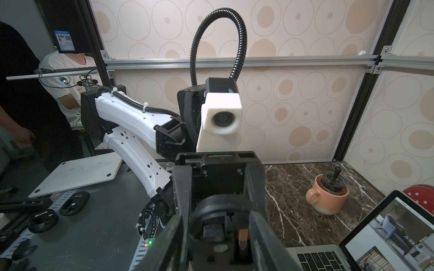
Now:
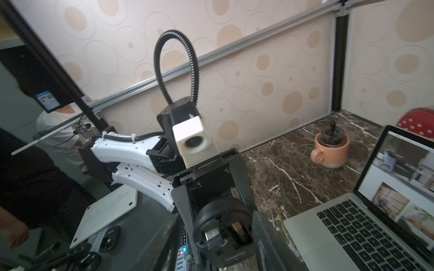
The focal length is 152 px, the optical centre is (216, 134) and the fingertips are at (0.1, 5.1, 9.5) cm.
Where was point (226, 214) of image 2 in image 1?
[240, 213]
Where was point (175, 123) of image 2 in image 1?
[211, 92]
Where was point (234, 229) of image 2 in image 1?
[239, 237]
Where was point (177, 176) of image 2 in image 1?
[183, 156]
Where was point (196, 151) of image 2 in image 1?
[220, 132]
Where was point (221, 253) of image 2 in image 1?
[212, 260]
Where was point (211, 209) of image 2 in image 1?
[222, 201]
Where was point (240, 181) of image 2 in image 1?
[255, 187]
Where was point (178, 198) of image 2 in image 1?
[180, 177]
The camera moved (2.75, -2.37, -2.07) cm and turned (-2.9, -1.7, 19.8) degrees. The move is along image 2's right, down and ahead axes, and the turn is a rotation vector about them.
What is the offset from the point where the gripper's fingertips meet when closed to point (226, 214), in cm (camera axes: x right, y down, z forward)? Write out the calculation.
Same point in image 1: (240, 213)
Lens distortion: small
With the camera's turn undone = (240, 213) rotated by (2.9, 1.7, -19.8) degrees = (268, 191)
Parallax in x = 268 - 226 = 42 px
Pixels from centre = 268 - 216 = 52 px
Depth = (focal length * move right - pixels from centre * move ahead) / parallax = (152 * 2.75 - 52 * (-2.07)) / 42 = (418 - (-107.64)) / 42 = 525.64 / 42 = 12.5 cm
Right of the camera: about 0.8 cm
Down from the camera: about 6.1 cm
From the fingertips = (right, down, depth) - fingertips = (0.8, 6.1, 12.5) - (0.1, 5.1, 9.5) = (0.7, 1.0, 3.0) cm
Between the fingers? no
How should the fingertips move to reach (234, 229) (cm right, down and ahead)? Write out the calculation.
Same point in image 1: (239, 237)
Lens distortion: small
With the camera's turn undone = (239, 237) rotated by (2.9, 1.7, -19.8) degrees = (274, 213)
Parallax in x = 274 - 234 = 40 px
Pixels from centre = 274 - 216 = 58 px
Depth = (focal length * move right - pixels from centre * move ahead) / parallax = (152 * 2.75 - 58 * (-2.07)) / 40 = (418 - (-120.06)) / 40 = 538.06 / 40 = 13.5 cm
Right of the camera: about 1.7 cm
Down from the camera: about 7.9 cm
From the fingertips = (right, down, depth) - fingertips = (1.7, 7.9, 13.5) - (0.1, 5.1, 9.5) = (1.6, 2.8, 4.0) cm
Between the fingers? no
